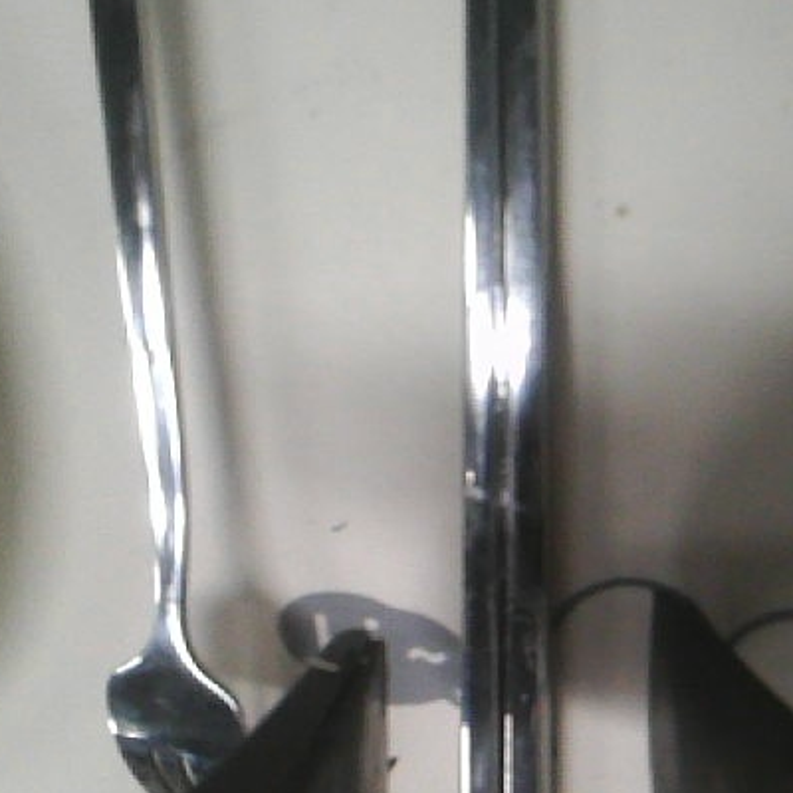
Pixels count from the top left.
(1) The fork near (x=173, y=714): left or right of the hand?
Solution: Left.
